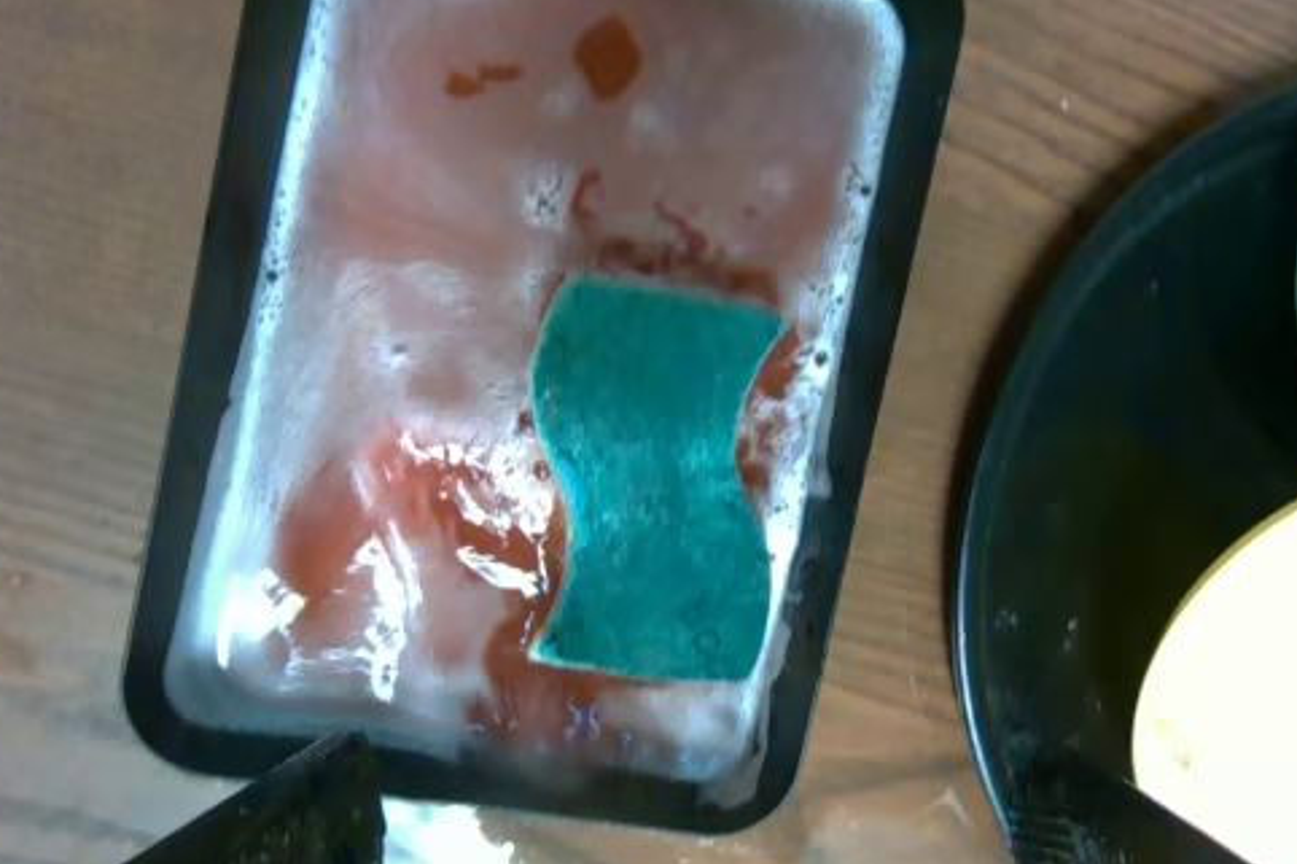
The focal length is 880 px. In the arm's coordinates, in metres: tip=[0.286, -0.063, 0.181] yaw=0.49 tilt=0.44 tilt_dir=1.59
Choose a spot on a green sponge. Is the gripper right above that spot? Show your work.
Green sponge: pixel (652, 485)
Spot straight below the gripper: (573, 540)
Offset right in the picture ≈ 0.024 m
Offset up in the picture ≈ 0.017 m
Picture right, in the arm's axes = (cos(yaw), sin(yaw)) = (cos(0.49), sin(0.49)) = (0.882, 0.471)
Picture up, in the arm's axes = (-sin(yaw), cos(yaw)) = (-0.471, 0.882)
Move = offset right · picture right + offset up · picture up = 0.024 · (0.882, 0.471) + 0.017 · (-0.471, 0.882) = (0.013, 0.026) m
Goal = tip + move = (0.286, -0.063) + (0.013, 0.026) = (0.299, -0.037) m
Length of the move = √(0.013² + 0.026²) = 0.029 m
Lined up (within 0.02 m)? 0.029 ≥ 0.02, so no
